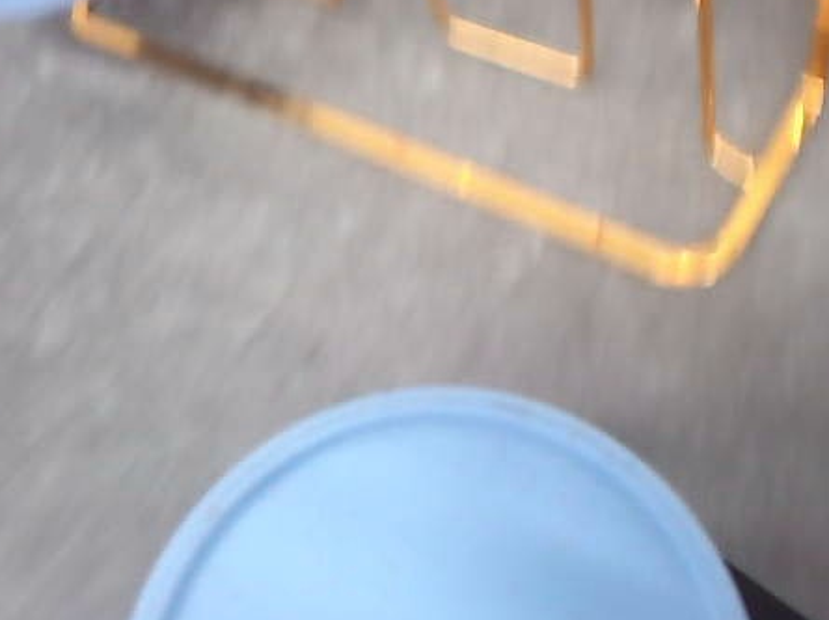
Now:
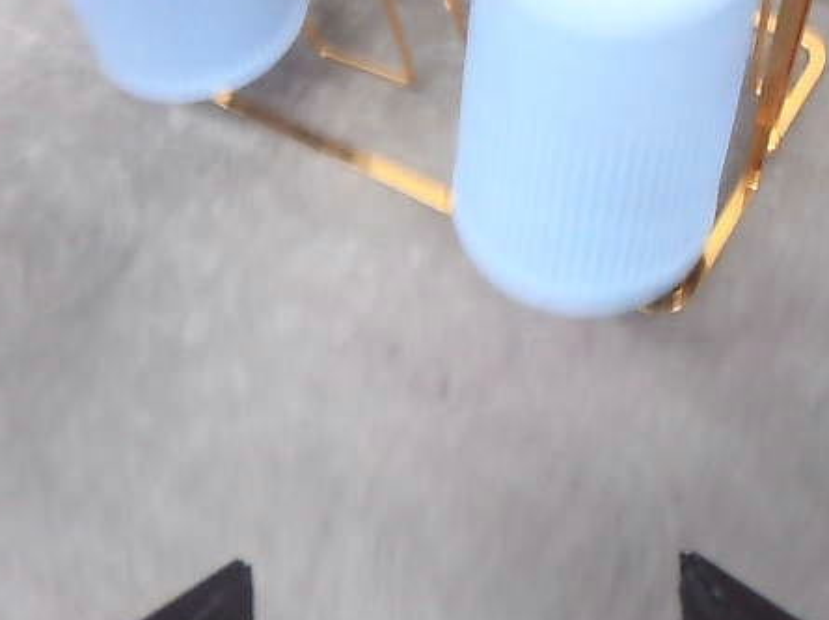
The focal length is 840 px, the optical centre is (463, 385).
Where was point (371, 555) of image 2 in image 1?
out of view
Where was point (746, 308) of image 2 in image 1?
[811, 275]
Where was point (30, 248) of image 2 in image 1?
out of view
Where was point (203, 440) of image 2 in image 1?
[52, 484]
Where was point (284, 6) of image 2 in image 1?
out of view
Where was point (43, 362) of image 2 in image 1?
out of view
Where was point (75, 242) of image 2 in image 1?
out of view
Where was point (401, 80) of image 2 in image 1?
out of view
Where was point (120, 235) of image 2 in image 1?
out of view
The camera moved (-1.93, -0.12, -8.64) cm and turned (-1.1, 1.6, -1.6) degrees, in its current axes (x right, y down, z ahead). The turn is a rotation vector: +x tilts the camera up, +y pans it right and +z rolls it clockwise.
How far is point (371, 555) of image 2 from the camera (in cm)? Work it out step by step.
Match in image 1: out of view, so can't triangulate
Estimated depth ≈ 27.6 cm
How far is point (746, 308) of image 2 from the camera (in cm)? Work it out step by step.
Match in image 1: (811, 275)
Lens distortion: small
Without the rotation = (811, 275) rotated by (1.1, -1.6, 1.6) degrees = (788, 269)
Shift in x = 788 - 746 = 42 px
Pixels from centre = 788 - 463 = 325 px
Depth = (focal length * move right - pixels from centre * move ahead) / shift = (840 * (-1.93) - 325 * (-8.64)) / 42 = (-1621.2 - (-2808)) / 42 = 1186.8 / 42 = 28.3 cm
